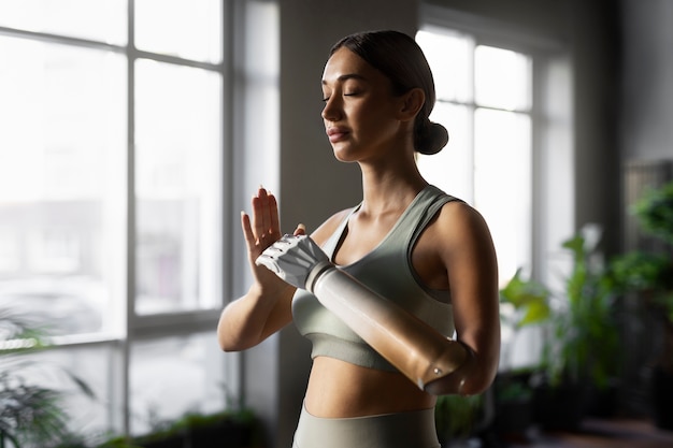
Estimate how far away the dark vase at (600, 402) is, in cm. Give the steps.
Edge pixels: (586, 400), (619, 400)
True span ≈ 24.3 cm
Span in pixels = 619 − 586 = 33 px
Focal length ≈ 770 px
Depth = focal length × true span ÷ span in pixels = 770 × 24.3 ÷ 33 = 567.0 cm
